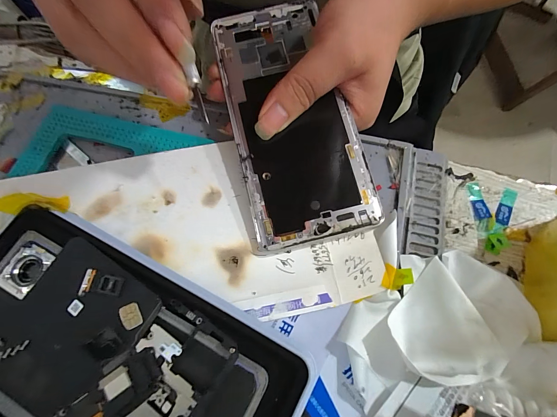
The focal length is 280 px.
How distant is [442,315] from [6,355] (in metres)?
0.22

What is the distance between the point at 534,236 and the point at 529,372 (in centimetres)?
8.2

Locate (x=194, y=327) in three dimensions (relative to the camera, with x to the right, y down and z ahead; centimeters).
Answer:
(-4.2, 6.0, 14.1)

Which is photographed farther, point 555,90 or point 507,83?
point 555,90

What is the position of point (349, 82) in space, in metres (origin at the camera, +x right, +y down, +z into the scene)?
(0.044, -0.077, 0.172)

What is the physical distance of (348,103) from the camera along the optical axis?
0.581 ft

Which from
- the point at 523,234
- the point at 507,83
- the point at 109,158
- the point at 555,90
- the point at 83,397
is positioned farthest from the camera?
the point at 555,90

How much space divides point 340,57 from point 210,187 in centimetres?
10.7

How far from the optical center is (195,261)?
16.4cm

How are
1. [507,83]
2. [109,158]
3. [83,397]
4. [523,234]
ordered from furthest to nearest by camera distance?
[507,83] → [109,158] → [523,234] → [83,397]

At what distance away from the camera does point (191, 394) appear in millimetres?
127

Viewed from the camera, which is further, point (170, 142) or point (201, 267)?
point (170, 142)

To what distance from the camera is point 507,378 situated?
12.8 cm

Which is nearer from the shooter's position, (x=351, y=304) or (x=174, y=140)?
(x=351, y=304)

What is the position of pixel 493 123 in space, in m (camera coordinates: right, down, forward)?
(0.849, -0.335, 1.072)

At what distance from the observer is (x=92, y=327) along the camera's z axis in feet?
0.48

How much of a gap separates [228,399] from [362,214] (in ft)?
0.38

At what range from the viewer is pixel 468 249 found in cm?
16.5

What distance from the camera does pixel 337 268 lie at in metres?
0.15

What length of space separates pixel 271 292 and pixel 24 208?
14.9cm

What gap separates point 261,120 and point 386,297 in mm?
123

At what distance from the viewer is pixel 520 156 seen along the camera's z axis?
3.267 feet

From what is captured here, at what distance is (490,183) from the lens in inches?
7.09
